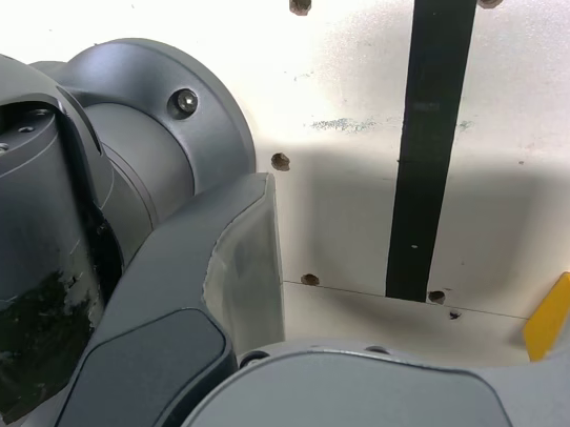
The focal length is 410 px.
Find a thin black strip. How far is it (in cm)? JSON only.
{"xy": [432, 130], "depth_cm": 16.2}
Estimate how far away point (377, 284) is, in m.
0.211
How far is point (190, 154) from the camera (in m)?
0.175
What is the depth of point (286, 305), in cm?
23.8
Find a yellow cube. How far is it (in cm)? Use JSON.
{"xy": [552, 314], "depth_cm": 17.9}
